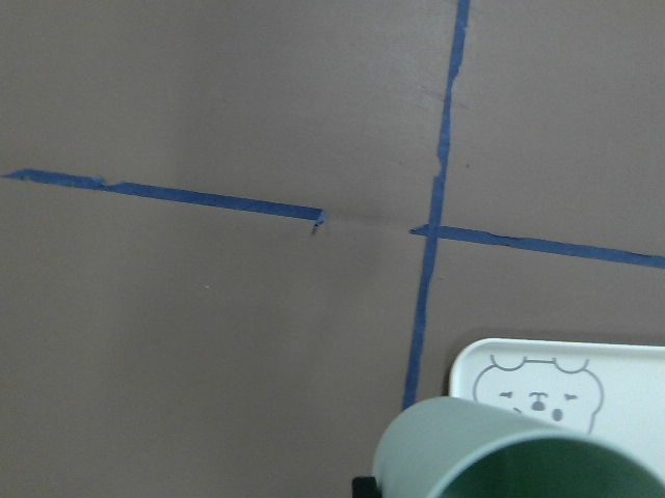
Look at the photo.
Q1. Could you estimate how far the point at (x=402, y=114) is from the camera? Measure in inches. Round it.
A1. 16 in.

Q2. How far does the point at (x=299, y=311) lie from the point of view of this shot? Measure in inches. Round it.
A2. 15 in.

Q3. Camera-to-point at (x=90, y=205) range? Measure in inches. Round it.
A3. 15 in.

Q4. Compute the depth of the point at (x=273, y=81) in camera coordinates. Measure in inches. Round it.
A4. 16 in.

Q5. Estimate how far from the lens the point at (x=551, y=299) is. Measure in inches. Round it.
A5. 15 in.

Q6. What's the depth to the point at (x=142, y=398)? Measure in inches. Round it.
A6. 15 in.

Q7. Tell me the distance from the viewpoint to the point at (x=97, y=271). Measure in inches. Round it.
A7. 15 in.

